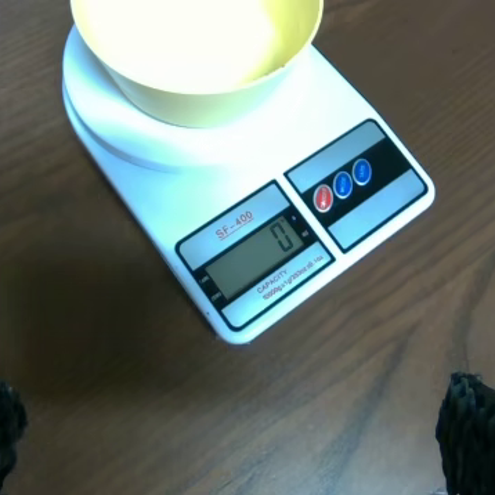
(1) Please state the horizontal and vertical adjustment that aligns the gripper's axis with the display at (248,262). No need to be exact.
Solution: 1 cm right, then 4 cm down
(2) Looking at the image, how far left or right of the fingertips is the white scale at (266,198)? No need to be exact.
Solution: 2 cm right
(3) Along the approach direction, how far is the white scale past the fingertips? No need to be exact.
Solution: 16 cm
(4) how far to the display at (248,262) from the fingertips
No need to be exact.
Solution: 14 cm
